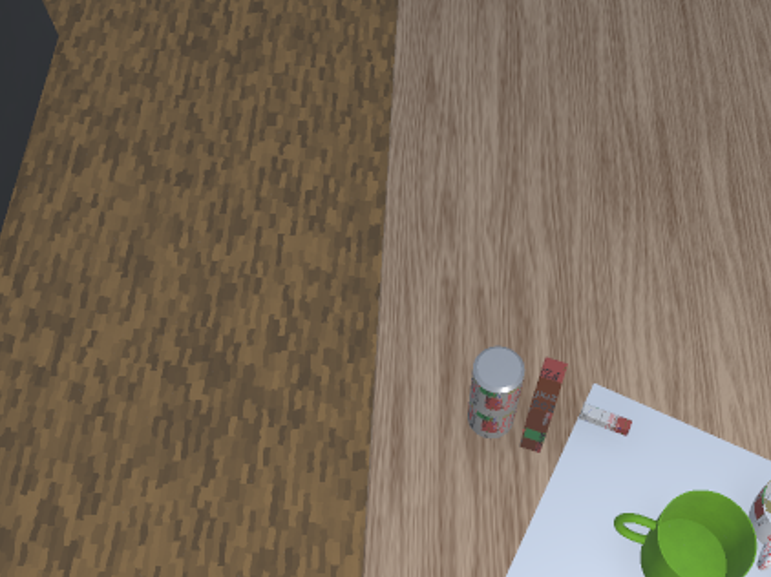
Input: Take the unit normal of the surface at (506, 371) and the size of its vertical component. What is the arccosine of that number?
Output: ~0 deg.
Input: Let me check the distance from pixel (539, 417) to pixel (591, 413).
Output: ~112 mm.
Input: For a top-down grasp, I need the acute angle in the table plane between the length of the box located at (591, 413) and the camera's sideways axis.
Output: ~23 deg.
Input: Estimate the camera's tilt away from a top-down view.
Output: ~31 deg.
